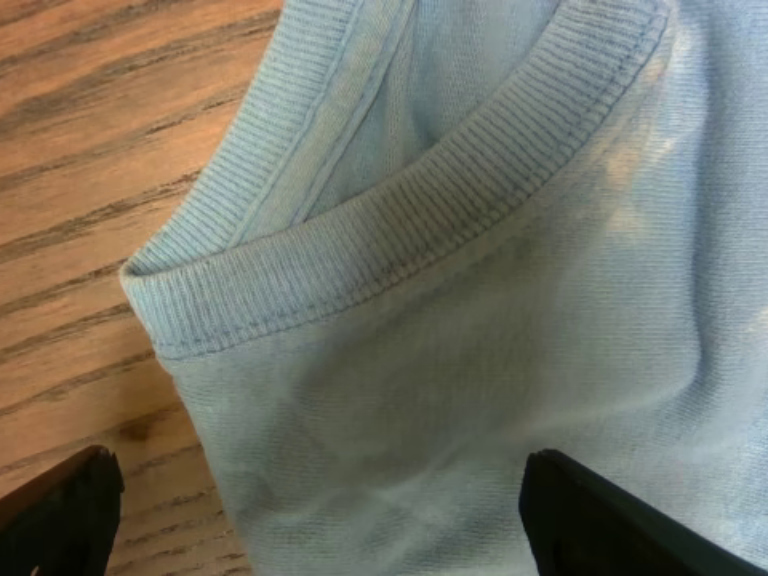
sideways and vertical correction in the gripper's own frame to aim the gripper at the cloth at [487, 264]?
right by 0.03 m; up by 0.03 m
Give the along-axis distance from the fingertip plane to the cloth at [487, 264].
0.02 m
